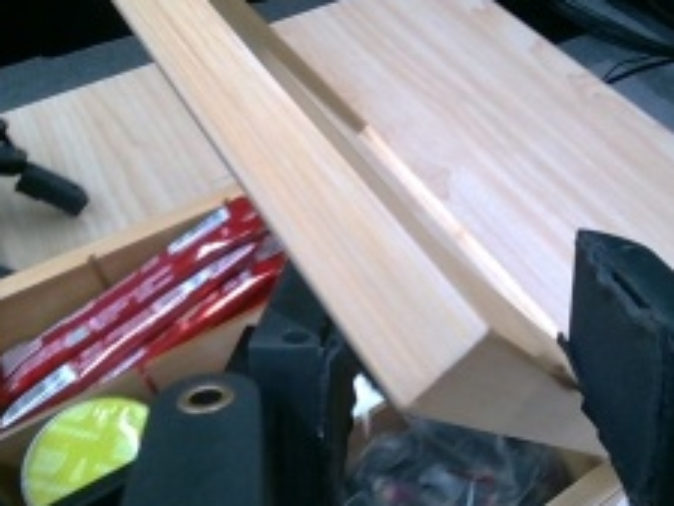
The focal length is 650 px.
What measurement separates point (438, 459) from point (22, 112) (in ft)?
1.355

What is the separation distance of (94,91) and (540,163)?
13.52 inches

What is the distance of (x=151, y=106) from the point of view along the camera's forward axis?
20.00 inches

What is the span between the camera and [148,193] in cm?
45.1

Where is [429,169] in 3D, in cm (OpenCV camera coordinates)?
(6.6, -5.9, 45.2)

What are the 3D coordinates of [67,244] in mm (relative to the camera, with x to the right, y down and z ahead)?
(-167, -6, 429)

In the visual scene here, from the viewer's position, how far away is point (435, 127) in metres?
0.478

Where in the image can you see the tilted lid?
[286,160]

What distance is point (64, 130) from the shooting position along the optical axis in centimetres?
49.5

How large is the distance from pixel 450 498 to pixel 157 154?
1.062 feet

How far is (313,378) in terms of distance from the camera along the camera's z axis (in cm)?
7.4

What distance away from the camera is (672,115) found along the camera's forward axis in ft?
4.641

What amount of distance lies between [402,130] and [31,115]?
27.6 centimetres

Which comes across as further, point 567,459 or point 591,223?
point 591,223

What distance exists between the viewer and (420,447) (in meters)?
0.270

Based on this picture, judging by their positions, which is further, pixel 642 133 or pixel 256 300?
pixel 642 133

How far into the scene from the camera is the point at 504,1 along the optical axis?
1575 mm

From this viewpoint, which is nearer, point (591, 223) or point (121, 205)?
point (591, 223)
